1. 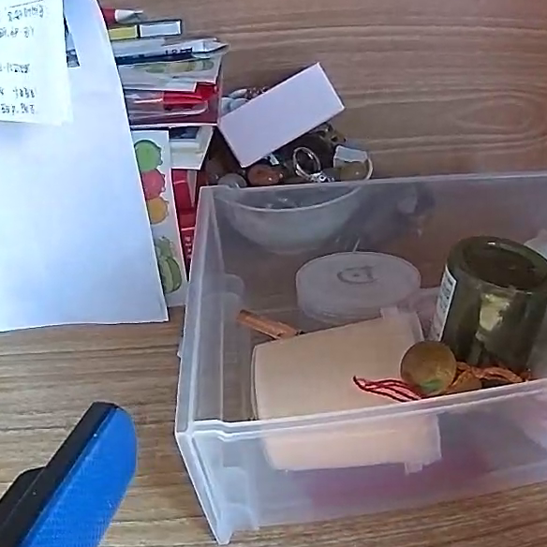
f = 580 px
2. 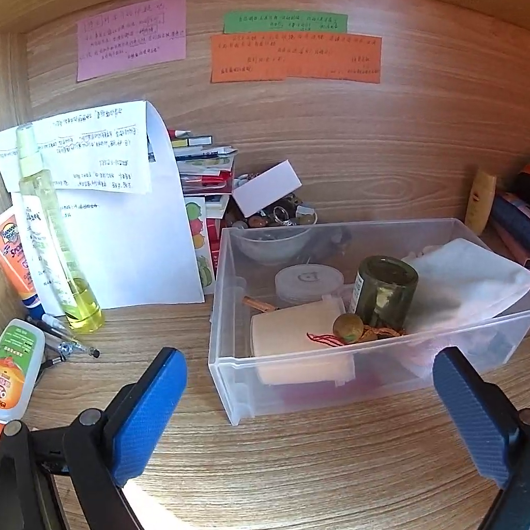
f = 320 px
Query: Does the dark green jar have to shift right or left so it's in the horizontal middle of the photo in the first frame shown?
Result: left
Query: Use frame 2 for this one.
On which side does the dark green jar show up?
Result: right
